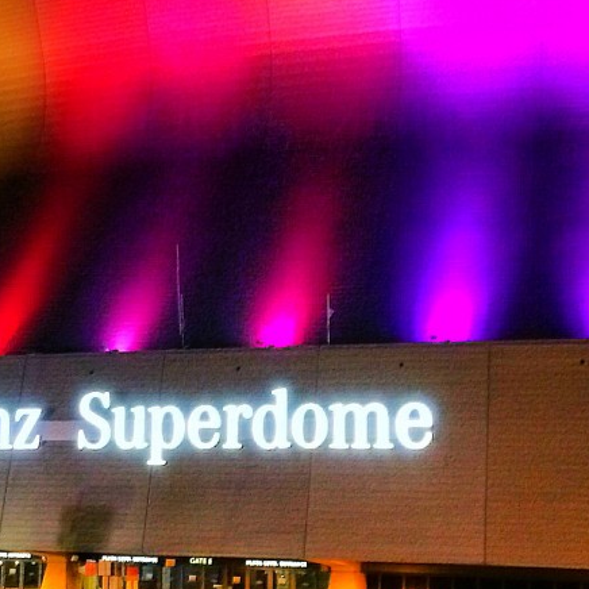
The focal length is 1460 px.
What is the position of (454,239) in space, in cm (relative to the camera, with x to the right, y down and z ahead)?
(336, -117, 3146)

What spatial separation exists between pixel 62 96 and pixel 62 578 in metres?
12.2

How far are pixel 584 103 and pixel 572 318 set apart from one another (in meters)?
5.89

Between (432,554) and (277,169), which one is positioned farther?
(277,169)

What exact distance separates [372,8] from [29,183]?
9793 millimetres

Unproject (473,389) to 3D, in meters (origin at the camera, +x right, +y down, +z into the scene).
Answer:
(3.51, 1.88, 29.47)

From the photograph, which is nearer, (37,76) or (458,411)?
(458,411)

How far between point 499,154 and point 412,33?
362 cm

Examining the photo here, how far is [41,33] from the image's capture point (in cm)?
3708

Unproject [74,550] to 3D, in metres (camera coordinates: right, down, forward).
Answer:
(-4.81, 5.62, 31.94)

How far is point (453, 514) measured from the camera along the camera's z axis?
2914 cm

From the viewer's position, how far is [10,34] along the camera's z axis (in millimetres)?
37365

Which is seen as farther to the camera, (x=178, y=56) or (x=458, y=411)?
(x=178, y=56)

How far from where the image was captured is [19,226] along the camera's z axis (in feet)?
117

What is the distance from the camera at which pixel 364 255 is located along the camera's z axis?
32.0m

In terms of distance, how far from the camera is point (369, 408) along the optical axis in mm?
30131

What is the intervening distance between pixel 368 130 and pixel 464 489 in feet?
30.6

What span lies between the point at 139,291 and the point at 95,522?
531cm

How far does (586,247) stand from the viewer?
30.5 m

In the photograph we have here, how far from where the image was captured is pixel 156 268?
33439mm

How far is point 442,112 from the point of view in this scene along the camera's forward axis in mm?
33891
